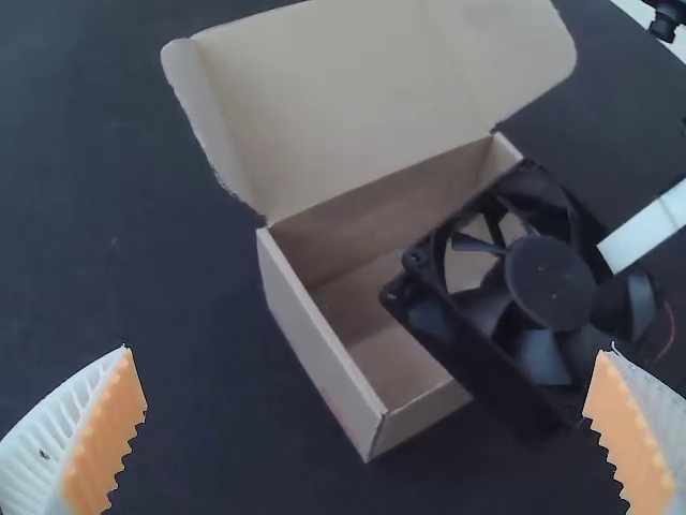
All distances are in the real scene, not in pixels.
[request] I want to know how far the spot at pixel (517,79) is from the spot at pixel (85,258). Tell me briefly.
[reply] 33.4 cm
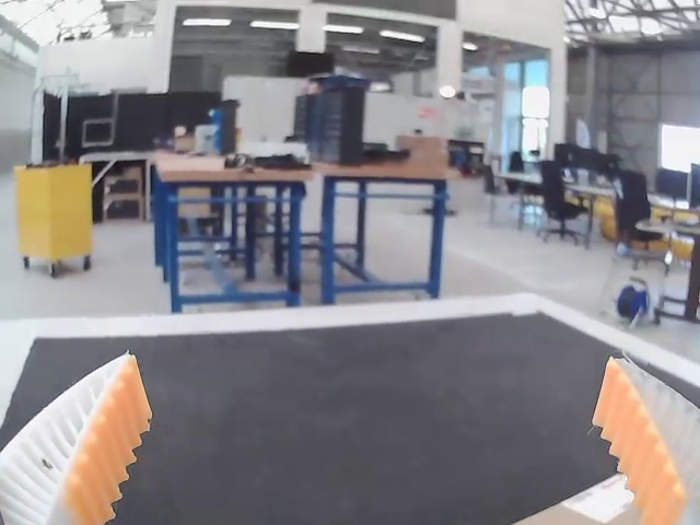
[request] I want to know how far the spot at pixel (173,77) is from the spot at pixel (193,302). Tell me briefly.
[reply] 517.9 cm
